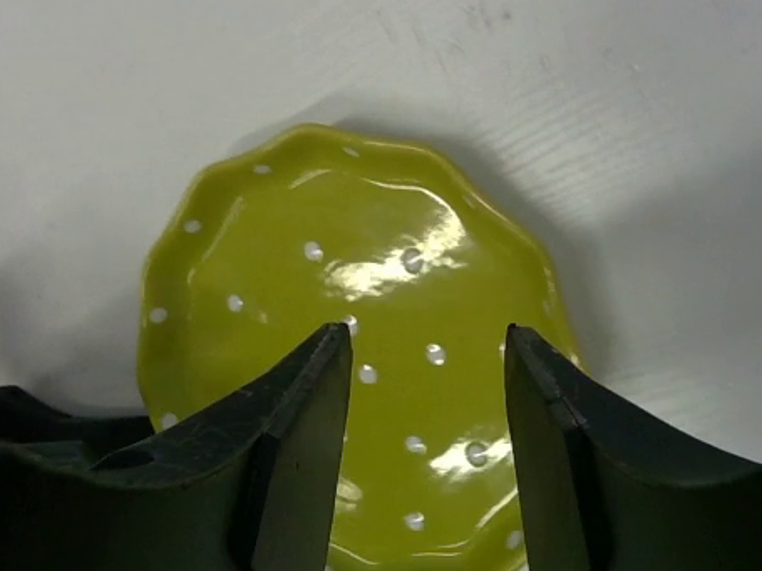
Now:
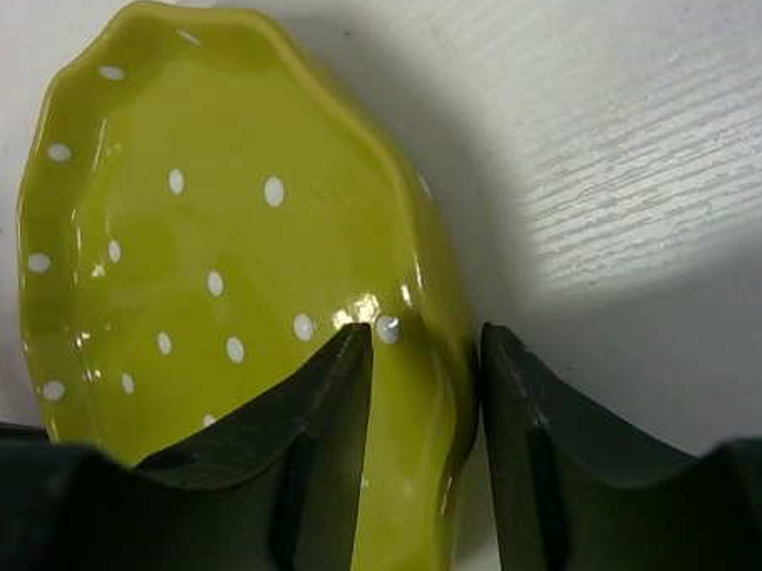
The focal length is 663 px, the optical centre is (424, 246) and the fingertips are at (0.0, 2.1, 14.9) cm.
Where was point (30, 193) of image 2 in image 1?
[159, 257]
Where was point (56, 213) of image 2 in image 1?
[176, 273]
